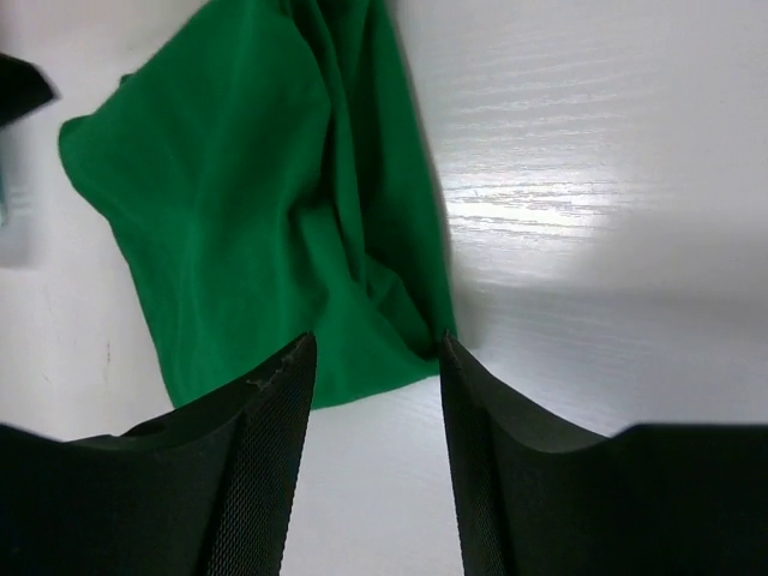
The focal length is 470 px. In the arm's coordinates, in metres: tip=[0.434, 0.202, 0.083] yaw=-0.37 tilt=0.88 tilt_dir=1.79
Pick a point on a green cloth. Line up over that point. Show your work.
Green cloth: at (255, 167)
Where the gripper would land: (464, 309)
Offset right in the picture ≈ -0.075 m
Offset up in the picture ≈ 0.059 m
Picture right, in the arm's axes = (cos(yaw), sin(yaw)) = (cos(-0.37), sin(-0.37)) = (0.932, -0.362)
Picture up, in the arm's axes = (-sin(yaw), cos(yaw)) = (0.362, 0.932)
Move = offset right × picture right + offset up × picture up = -0.075 × (0.932, -0.362) + 0.059 × (0.362, 0.932) = (-0.049, 0.082) m
Goal = tip + move = (0.434, 0.202) + (-0.049, 0.082) = (0.385, 0.284) m
Distance to move = √((-0.049)² + 0.082²) = 0.096 m
Lined up to begin with (within 0.02 m)? 0.096 ≥ 0.02, so no
